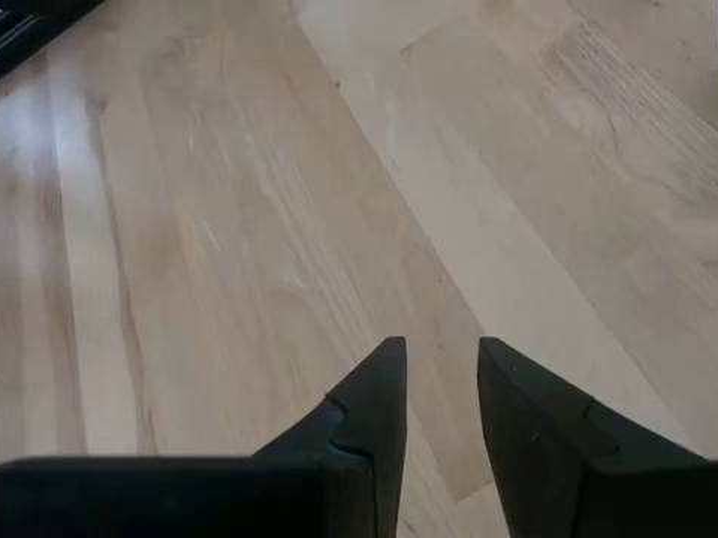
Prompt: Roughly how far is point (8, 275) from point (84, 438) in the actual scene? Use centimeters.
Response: 17.4 cm.

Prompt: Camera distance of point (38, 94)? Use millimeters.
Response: 494 mm.

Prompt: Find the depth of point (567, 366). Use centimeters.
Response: 20.0 cm.

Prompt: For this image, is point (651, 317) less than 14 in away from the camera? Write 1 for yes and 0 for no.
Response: 1

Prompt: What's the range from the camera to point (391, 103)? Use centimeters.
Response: 29.9 cm.

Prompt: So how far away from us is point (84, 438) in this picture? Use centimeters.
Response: 30.0 cm.

